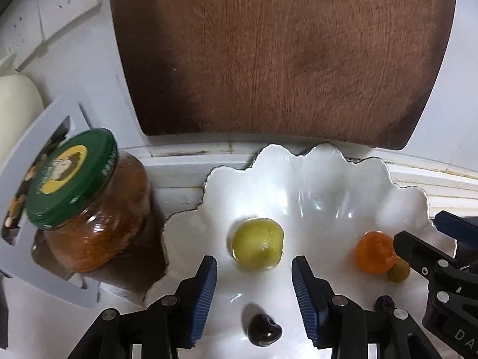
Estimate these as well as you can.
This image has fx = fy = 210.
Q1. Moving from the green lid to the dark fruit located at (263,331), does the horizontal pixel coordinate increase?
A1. Yes

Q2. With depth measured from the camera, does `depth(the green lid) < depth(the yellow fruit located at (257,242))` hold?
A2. Yes

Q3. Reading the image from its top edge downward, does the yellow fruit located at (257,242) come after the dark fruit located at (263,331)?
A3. No

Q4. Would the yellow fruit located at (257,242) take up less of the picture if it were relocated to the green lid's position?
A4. No

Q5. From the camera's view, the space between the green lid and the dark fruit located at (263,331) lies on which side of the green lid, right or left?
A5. Right

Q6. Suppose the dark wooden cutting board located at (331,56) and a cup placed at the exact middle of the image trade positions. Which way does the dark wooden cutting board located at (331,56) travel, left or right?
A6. Left

